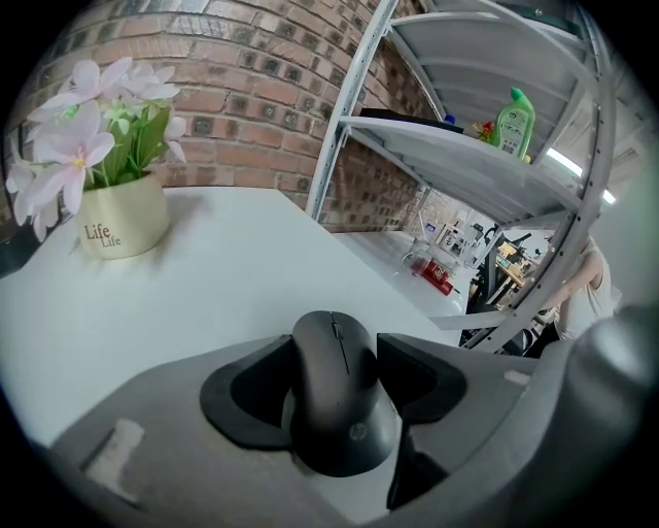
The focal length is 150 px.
Prompt: Please tell me the depth of the surface at x=210, y=180 as seen from the camera. Use cm.
Response: I'd say 31.5 cm.

Prompt: Find the depth of the white table at x=227, y=293. Use cm.
Response: The white table at x=227, y=293 sits about 12.5 cm away.

Prompt: Check whether the distance from the camera to the surface at x=391, y=324 exceeds 40 cm.
Response: No

Prompt: The surface at x=392, y=143 — depth? Use cm.
Response: Around 47.3 cm.

